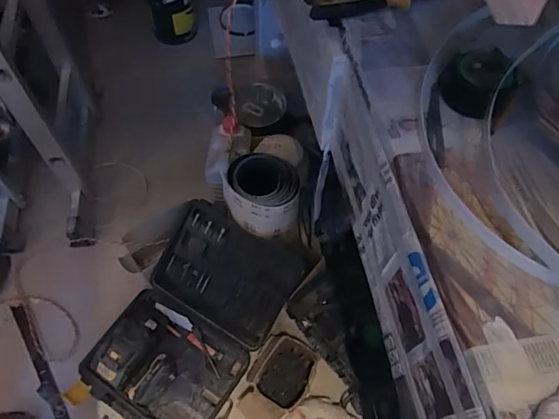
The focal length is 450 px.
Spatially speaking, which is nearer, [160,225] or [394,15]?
[394,15]

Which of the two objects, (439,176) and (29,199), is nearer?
(439,176)

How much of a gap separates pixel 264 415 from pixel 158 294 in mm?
404

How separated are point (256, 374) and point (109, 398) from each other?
33.5 centimetres

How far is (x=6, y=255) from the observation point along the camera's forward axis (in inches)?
47.62

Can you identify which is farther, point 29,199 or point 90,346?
point 29,199

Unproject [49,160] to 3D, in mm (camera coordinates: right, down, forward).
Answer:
(-588, -124, 1149)

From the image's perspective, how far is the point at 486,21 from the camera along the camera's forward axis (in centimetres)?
54.2

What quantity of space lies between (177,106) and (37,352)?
0.865 m

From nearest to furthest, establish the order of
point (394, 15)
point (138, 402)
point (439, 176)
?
1. point (439, 176)
2. point (394, 15)
3. point (138, 402)

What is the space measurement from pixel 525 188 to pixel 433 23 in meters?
0.239

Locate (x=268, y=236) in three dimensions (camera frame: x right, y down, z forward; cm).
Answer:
(-2.7, 6.6, 108.4)

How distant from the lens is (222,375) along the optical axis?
1040 millimetres

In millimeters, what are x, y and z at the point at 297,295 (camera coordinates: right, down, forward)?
(44, 212, 1096)

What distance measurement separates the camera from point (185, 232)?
1146 millimetres

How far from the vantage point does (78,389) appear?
1.002m

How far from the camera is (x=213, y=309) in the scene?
1100 millimetres

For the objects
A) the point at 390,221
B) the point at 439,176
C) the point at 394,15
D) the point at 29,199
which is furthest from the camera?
the point at 29,199

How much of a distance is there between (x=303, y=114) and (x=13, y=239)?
88.4 centimetres

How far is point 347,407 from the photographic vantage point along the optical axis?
101.7 cm

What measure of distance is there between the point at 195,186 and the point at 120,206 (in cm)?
23.2

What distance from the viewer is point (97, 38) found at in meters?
1.748

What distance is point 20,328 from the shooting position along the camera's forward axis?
3.648 feet
